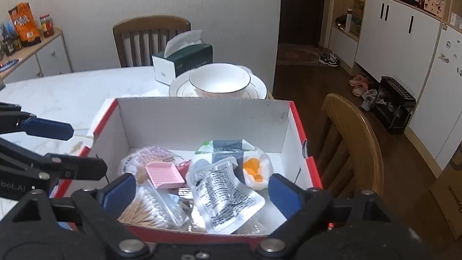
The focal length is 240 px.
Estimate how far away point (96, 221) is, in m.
0.065
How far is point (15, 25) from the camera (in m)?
0.962
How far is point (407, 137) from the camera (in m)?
1.444
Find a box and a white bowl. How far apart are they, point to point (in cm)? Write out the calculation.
Box: pixel (191, 57), depth ≈ 59.0 cm
White bowl: pixel (227, 80), depth ≈ 47.7 cm
Offset across the image ≈ 11.1 cm
Depth offset = 59.0 - 47.7 = 11.3 cm
Straight-line distance = sqrt(offset across the image^2 + depth offset^2) = sqrt(11.1^2 + 11.3^2) = 15.8 cm
